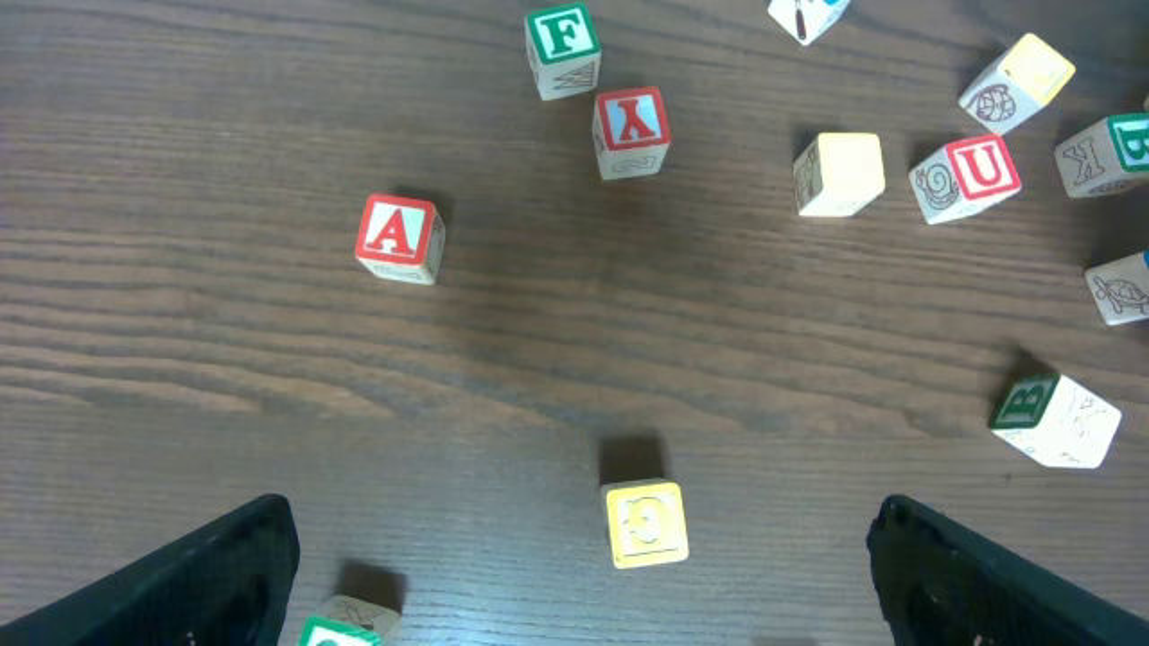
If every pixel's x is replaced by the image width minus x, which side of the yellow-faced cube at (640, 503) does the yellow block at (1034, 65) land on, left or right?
left
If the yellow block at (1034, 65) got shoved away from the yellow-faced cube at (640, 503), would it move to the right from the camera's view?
yes
